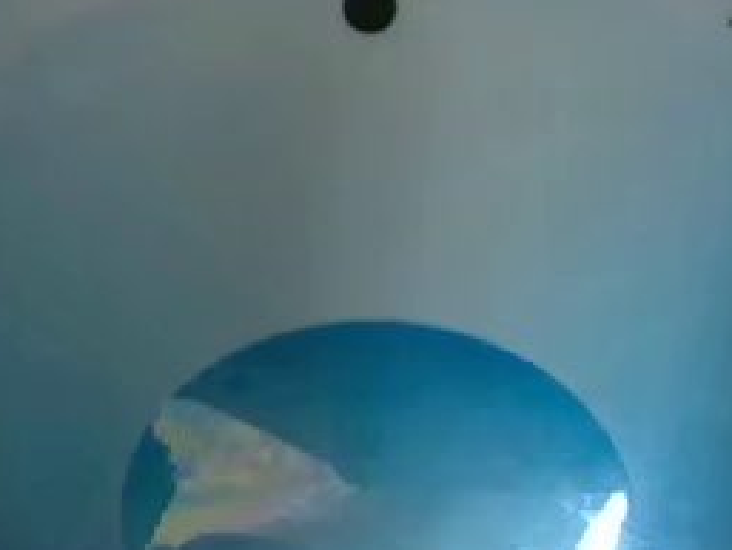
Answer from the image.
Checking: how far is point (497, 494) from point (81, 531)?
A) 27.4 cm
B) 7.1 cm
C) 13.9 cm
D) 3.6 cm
D
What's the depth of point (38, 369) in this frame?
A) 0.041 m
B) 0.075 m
B
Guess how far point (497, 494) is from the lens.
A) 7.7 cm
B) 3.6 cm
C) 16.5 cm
A
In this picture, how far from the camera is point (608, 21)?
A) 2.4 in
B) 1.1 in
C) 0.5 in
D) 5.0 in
A
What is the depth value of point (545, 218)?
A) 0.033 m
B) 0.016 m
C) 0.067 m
C
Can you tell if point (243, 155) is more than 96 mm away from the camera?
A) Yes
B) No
B
